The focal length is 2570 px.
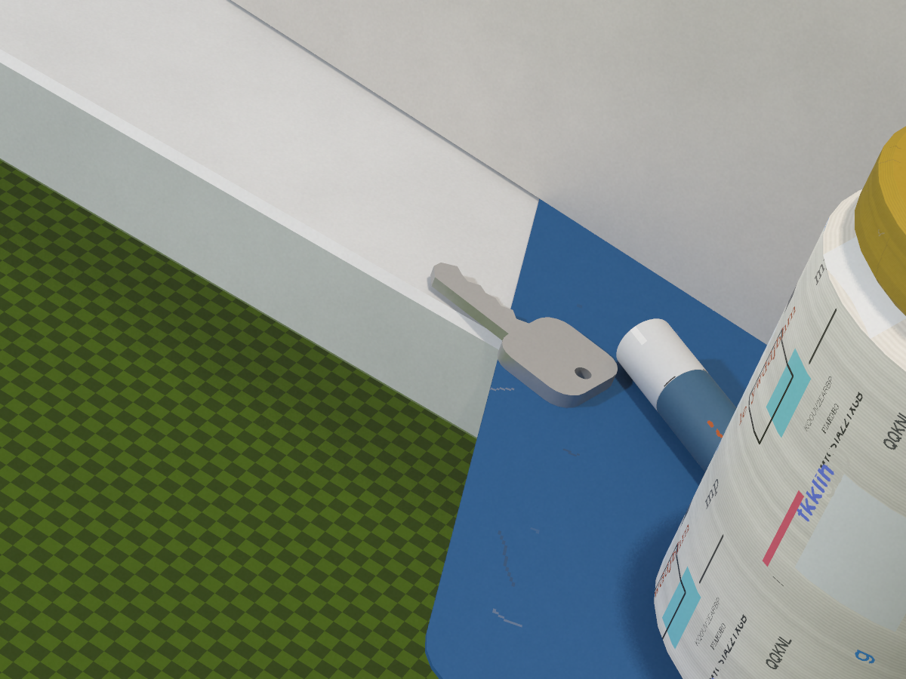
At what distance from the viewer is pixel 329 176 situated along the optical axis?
2.020 feet

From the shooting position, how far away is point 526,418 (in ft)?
1.848

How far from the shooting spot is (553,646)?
50.8 cm

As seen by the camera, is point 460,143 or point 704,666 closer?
point 704,666

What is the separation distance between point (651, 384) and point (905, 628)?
121 millimetres

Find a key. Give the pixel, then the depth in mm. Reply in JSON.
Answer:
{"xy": [533, 345], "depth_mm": 579}

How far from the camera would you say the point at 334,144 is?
0.627 meters

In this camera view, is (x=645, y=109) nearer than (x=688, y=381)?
No

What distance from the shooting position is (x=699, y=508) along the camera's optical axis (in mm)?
504

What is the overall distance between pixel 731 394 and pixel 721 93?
0.230ft

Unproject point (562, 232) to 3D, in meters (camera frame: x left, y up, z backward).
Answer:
(-0.027, 0.026, -0.626)

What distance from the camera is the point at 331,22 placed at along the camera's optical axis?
0.649 meters

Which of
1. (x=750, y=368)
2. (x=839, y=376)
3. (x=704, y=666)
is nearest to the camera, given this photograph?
(x=839, y=376)

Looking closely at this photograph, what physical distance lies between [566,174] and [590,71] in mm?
29

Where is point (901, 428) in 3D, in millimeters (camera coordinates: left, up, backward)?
(-78, -15, -449)

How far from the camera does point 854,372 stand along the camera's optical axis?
454 millimetres

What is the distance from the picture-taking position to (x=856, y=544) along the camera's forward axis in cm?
46.3

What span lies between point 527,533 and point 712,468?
0.158 ft
